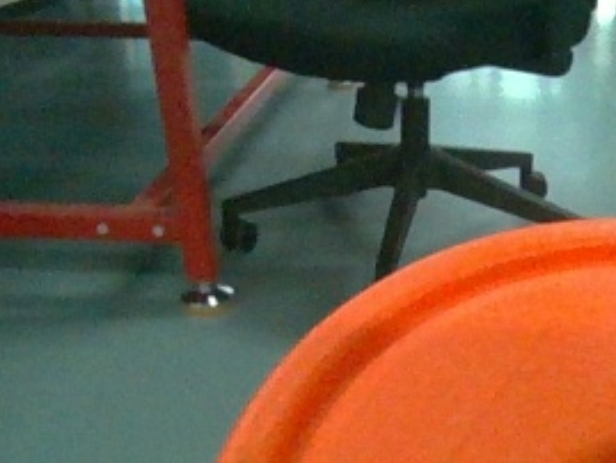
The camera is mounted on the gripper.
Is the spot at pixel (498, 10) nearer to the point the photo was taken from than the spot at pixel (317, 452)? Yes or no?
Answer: No
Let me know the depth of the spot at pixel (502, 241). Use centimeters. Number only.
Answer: 7.7
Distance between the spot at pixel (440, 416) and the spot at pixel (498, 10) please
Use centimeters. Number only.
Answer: 126.7
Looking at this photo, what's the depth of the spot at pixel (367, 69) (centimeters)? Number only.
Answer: 123.0
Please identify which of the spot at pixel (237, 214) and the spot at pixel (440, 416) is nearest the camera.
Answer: spot at pixel (440, 416)
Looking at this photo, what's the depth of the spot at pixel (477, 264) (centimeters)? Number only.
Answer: 7.6
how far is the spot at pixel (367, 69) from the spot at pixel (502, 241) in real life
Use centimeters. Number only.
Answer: 117.3
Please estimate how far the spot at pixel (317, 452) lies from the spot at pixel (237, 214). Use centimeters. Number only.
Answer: 156.9
